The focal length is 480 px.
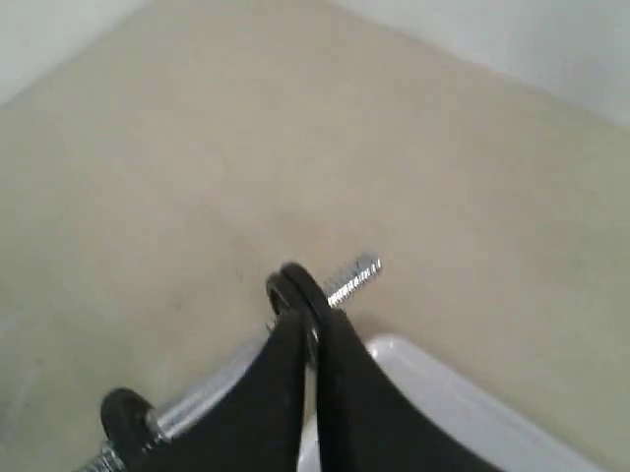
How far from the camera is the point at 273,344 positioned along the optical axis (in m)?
0.098

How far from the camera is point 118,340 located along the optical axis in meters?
0.509

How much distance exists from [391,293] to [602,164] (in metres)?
0.246

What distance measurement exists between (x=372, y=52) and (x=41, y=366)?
21.50 inches

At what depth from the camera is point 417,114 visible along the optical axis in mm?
578

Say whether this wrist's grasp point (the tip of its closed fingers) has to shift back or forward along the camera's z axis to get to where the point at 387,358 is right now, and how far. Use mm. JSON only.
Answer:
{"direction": "forward", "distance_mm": 315}

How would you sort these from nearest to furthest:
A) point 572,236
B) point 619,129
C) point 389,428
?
point 389,428
point 572,236
point 619,129

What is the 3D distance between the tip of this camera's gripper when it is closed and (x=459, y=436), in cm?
32.8

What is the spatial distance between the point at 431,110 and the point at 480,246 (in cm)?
18.9

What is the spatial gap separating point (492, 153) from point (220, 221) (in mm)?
311

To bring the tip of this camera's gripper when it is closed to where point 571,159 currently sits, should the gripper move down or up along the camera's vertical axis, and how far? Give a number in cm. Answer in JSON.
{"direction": "up", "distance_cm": 8.9}

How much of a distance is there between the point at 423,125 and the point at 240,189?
22.9 cm

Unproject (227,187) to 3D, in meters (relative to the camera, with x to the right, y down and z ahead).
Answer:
(-0.104, -0.035, 0.590)

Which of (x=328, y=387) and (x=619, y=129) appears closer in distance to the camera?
(x=328, y=387)

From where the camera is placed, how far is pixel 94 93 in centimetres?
76.9

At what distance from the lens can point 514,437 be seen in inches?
15.00

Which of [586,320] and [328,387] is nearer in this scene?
[328,387]

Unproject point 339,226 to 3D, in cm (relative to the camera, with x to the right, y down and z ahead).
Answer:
(2.7, 1.1, 52.1)

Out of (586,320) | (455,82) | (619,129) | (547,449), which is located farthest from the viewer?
(455,82)

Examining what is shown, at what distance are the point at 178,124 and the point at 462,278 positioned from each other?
437 mm

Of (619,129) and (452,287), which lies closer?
(452,287)

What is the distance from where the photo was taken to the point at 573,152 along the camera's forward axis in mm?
499

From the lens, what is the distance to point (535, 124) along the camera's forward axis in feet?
1.735

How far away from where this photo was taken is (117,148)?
0.680 meters

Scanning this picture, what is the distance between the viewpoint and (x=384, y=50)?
65.5 cm

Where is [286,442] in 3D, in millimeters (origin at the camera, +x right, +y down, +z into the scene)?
(-4, 31, 66)

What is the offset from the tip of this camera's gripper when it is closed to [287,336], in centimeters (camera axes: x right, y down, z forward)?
(-0.5, -0.7, -1.9)
